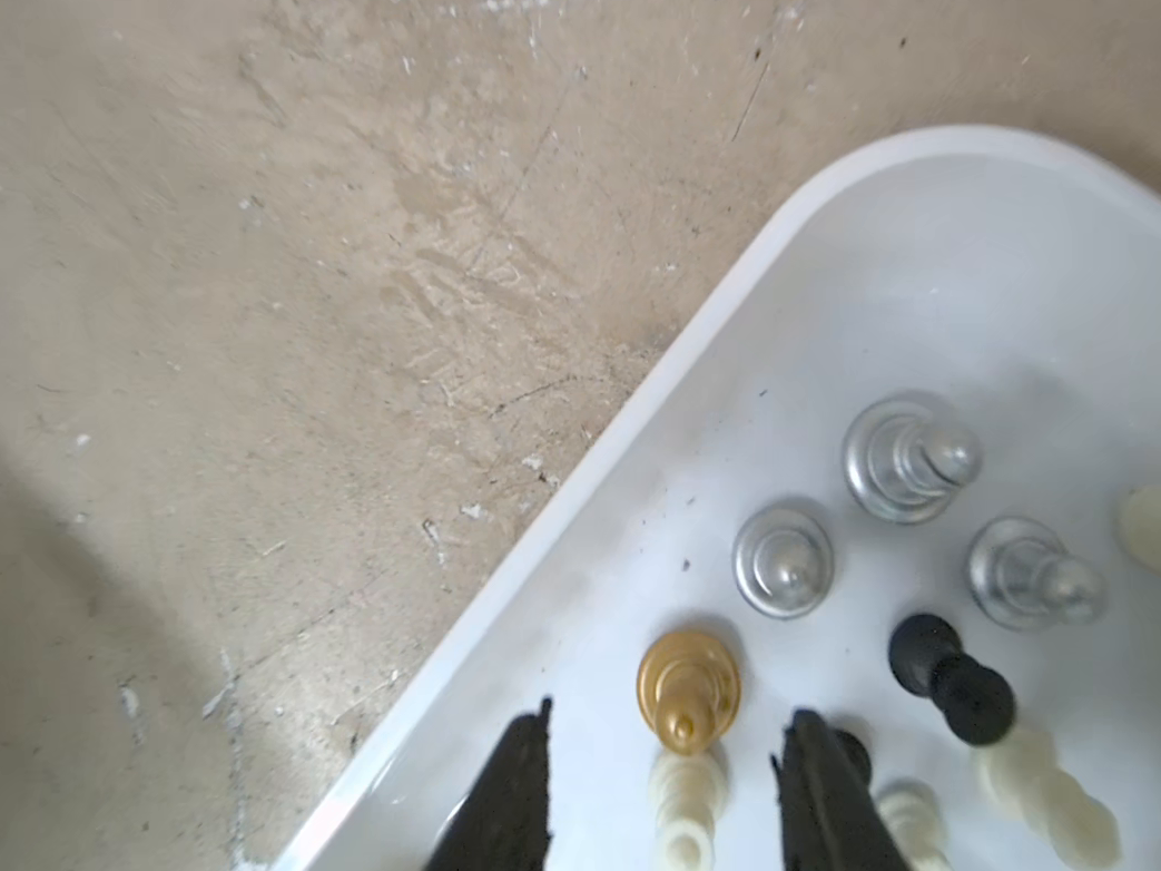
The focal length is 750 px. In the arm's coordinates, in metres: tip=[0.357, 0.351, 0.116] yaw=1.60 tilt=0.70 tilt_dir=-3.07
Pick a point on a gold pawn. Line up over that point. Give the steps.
Gold pawn: pixel (689, 679)
Going straight down, the gripper lands at: (677, 647)
Offset right in the picture ≈ 0.003 m
Offset up in the picture ≈ -0.005 m
Picture right, in the arm's axes = (cos(yaw), sin(yaw)) = (cos(1.60), sin(1.60)) = (-0.029, 1.000)
Picture up, in the arm's axes = (-sin(yaw), cos(yaw)) = (-1.000, -0.029)
Move = offset right × picture right + offset up × picture up = 0.003 × (-0.029, 1.000) + (-0.005) × (-1.000, -0.029) = (0.005, 0.003) m
New position = tip + move = (0.357, 0.351) + (0.005, 0.003) = (0.362, 0.354) m
Length of the move = √(0.005² + 0.003²) = 0.006 m
Lined up before the move (within 0.02 m)? 0.006 < 0.02, so yes
